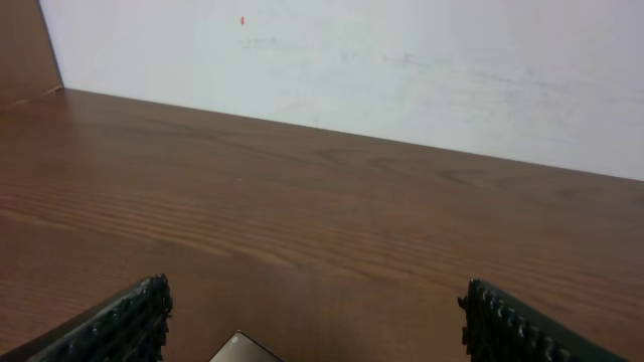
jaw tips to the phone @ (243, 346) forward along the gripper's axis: 9.1 cm
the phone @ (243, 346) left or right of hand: left
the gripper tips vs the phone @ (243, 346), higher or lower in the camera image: higher
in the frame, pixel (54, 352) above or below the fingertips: below
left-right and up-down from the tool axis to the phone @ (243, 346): left by 6.0 cm / down by 14.2 cm
